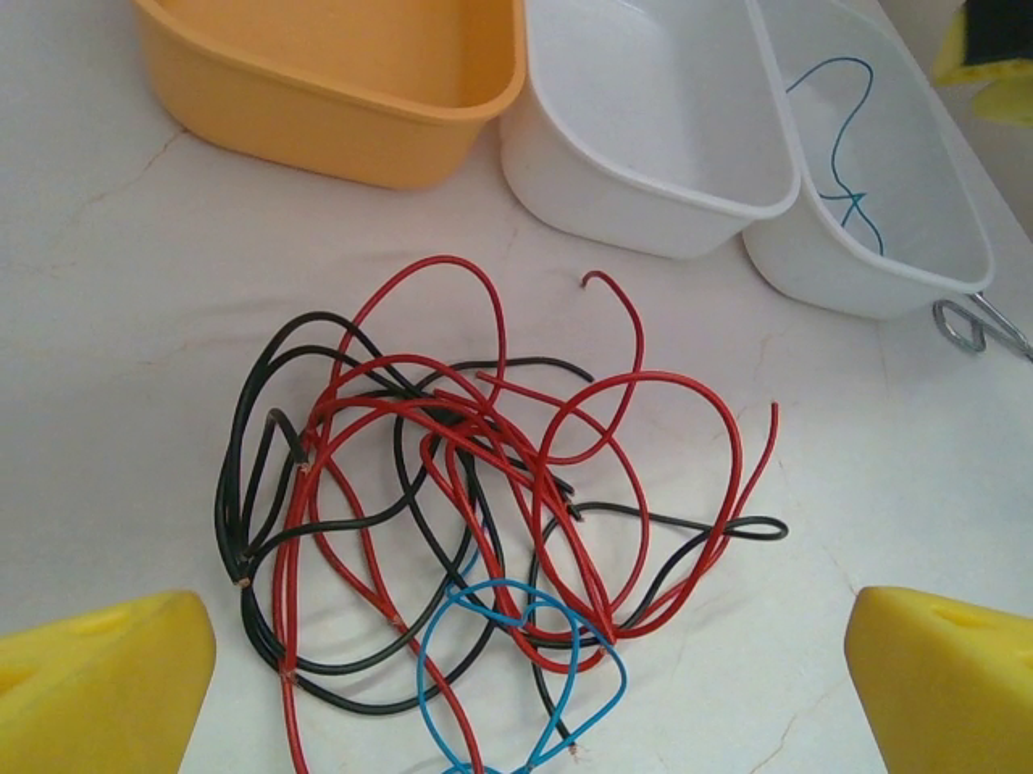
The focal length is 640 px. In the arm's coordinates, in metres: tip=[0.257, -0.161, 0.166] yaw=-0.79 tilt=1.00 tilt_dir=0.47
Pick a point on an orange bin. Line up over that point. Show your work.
Orange bin: pixel (414, 112)
Going straight down, the gripper lands at: (349, 673)
Offset right in the image ~ -0.009 m (measured parallel to the ground, though from here the point appears right of the landing spot)
Offset up in the image ~ 0.196 m
Image right, in the arm's axes = (cos(yaw), sin(yaw)) = (cos(-0.79), sin(-0.79)) = (0.704, -0.710)
Image up, in the arm's axes = (-sin(yaw), cos(yaw)) = (0.710, 0.704)
Move = offset right * image right + offset up * image up = -0.009 * (0.704, -0.710) + 0.196 * (0.710, 0.704) = (0.133, 0.144) m
Target = tip + move = (0.257, -0.161) + (0.133, 0.144) = (0.390, -0.017) m
Length of the move = sqrt(0.133**2 + 0.144**2) = 0.196 m
Lined up to begin with (within 0.02 m)? 0.196 >= 0.02, so no
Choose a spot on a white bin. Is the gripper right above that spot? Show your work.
White bin: pixel (648, 144)
Going straight down, the gripper lands at: (349, 673)
Offset right in the image ~ 0.152 m
Offset up in the image ~ 0.308 m
Image right, in the arm's axes = (cos(yaw), sin(yaw)) = (cos(-0.79), sin(-0.79)) = (0.704, -0.710)
Image up, in the arm's axes = (-sin(yaw), cos(yaw)) = (0.710, 0.704)
Move = offset right * image right + offset up * image up = 0.152 * (0.704, -0.710) + 0.308 * (0.710, 0.704) = (0.326, 0.109) m
Target = tip + move = (0.257, -0.161) + (0.326, 0.109) = (0.583, -0.052) m
Length of the move = sqrt(0.326**2 + 0.109**2) = 0.344 m
Lined up (within 0.02 m)? 0.344 >= 0.02, so no
